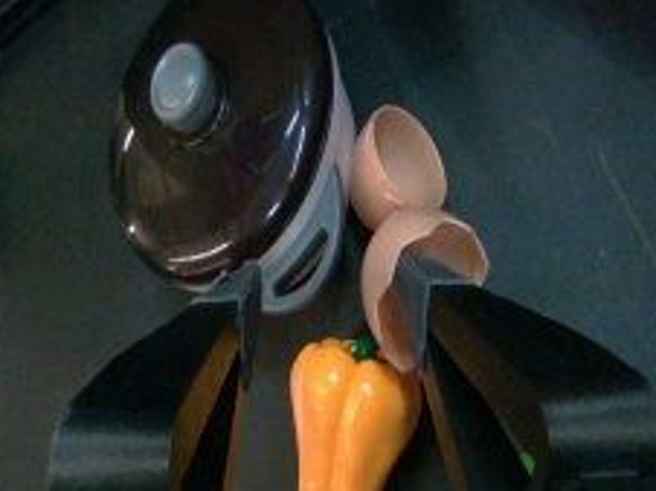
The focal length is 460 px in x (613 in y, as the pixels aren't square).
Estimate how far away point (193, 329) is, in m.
0.102
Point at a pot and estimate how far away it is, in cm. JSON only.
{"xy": [233, 135], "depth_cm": 18.4}
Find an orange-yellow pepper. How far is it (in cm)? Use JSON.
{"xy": [355, 414], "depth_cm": 17.1}
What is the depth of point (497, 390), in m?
0.092
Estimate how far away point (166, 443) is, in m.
0.072
